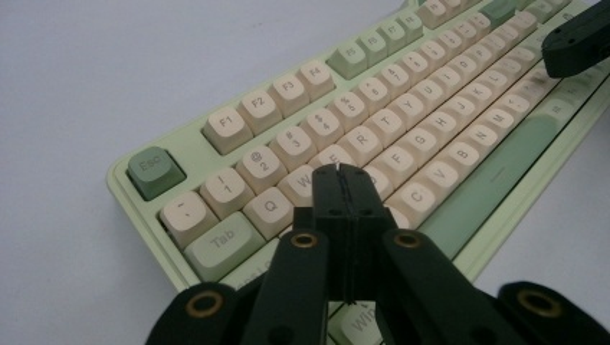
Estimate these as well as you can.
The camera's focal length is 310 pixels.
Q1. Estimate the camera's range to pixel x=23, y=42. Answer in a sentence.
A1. The range from the camera to pixel x=23, y=42 is 0.232 m.

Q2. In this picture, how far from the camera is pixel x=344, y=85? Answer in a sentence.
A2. The distance from the camera to pixel x=344, y=85 comes out to 0.180 m.

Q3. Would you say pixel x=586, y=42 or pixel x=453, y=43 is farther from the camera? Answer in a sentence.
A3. Between pixel x=586, y=42 and pixel x=453, y=43, the greater distance from the camera belongs to pixel x=453, y=43.

